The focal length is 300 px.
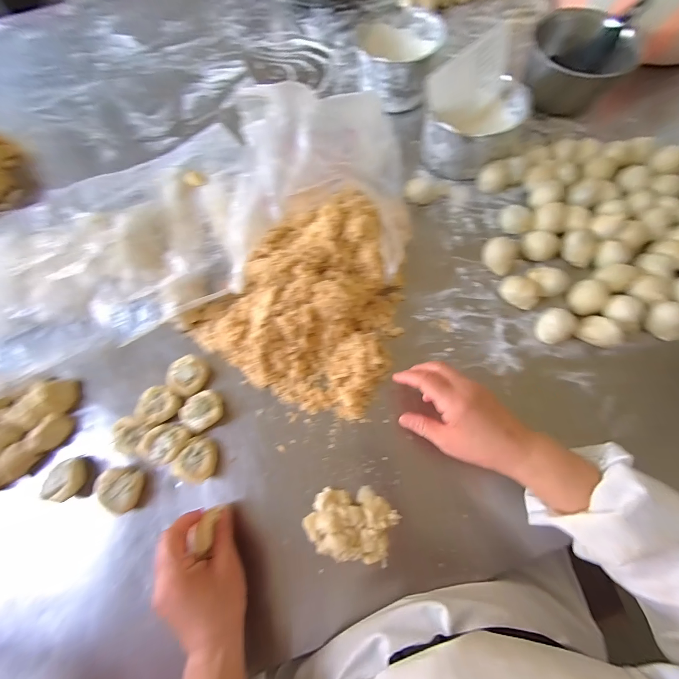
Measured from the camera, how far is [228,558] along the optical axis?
0.318 meters

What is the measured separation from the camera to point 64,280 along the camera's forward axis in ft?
1.428

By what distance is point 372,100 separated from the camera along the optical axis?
1.596ft

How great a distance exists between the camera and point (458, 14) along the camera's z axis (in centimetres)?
68.1

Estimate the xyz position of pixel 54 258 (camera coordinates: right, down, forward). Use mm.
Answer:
(-429, -121, 450)

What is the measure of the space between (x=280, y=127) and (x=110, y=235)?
31.1 cm

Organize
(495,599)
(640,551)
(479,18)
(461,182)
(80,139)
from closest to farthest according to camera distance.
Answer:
(640,551) → (495,599) → (461,182) → (80,139) → (479,18)

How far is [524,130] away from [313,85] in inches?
16.85

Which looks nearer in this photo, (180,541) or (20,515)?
(180,541)

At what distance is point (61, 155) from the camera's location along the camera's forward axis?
1.909ft

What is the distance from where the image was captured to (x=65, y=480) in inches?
14.64

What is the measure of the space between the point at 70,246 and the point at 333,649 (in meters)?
0.634

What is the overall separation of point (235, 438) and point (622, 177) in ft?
2.370

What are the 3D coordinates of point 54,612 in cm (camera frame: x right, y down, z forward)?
(-34.0, 32.5, 35.6)

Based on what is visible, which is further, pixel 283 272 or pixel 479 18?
pixel 479 18

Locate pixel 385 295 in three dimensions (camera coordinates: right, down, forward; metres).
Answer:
(0.069, -0.066, 0.452)

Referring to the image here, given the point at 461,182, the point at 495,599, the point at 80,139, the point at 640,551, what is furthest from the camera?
the point at 80,139

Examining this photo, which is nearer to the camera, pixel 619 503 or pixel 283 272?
pixel 619 503

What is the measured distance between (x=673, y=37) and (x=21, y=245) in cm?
117.7

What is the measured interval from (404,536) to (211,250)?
0.536 metres

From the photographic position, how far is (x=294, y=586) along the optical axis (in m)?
0.396

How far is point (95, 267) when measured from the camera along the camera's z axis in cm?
44.2

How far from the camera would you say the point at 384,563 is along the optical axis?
1.124ft
